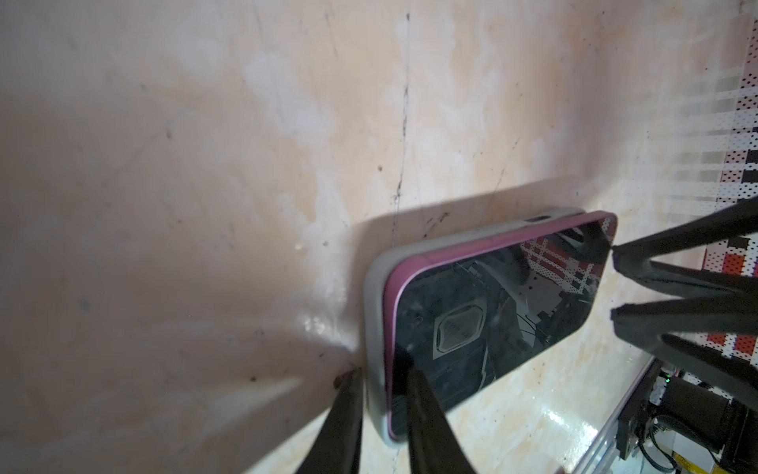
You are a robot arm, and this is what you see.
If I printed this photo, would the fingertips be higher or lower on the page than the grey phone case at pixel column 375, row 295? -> Lower.
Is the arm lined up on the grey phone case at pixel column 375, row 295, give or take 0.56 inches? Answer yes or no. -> No.
